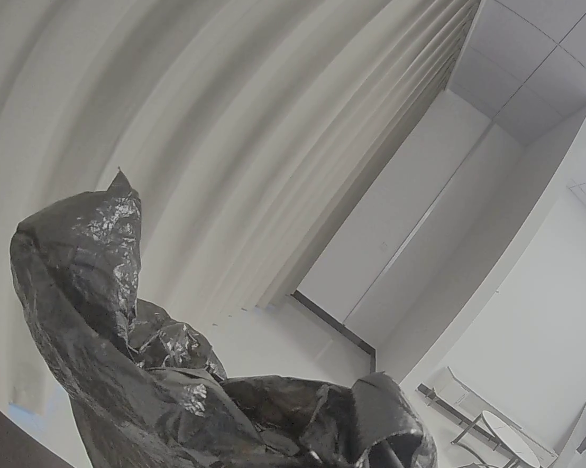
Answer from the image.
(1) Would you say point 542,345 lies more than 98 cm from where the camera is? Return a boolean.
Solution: True
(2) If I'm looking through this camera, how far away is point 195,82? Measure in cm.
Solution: About 59 cm.
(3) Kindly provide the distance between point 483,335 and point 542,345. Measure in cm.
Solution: About 75 cm.
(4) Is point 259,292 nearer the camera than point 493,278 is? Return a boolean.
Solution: False
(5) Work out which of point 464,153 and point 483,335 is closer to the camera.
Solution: Point 483,335.
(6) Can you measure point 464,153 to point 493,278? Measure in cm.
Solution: About 178 cm.
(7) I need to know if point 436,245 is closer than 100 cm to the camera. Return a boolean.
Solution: False
